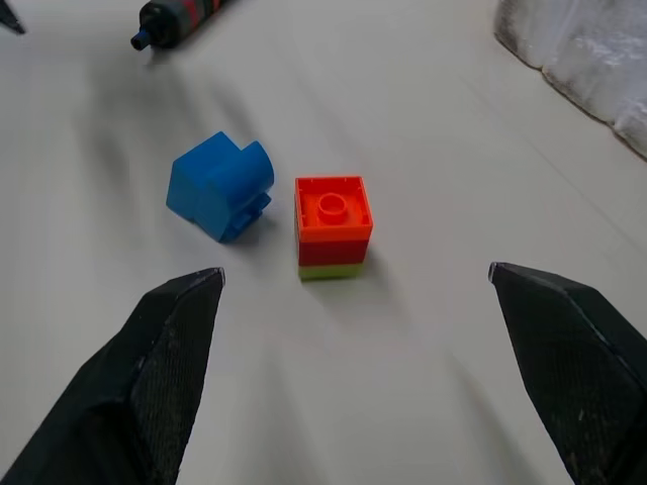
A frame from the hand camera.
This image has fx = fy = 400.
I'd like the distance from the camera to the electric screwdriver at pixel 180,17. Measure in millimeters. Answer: 297 millimeters.
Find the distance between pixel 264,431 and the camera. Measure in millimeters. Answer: 154 millimeters.
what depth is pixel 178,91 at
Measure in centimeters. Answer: 27.8 centimeters.
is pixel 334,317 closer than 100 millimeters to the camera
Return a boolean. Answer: False
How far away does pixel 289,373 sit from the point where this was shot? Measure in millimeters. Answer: 169 millimeters.
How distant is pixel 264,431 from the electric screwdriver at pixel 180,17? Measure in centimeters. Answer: 29.4 centimeters.
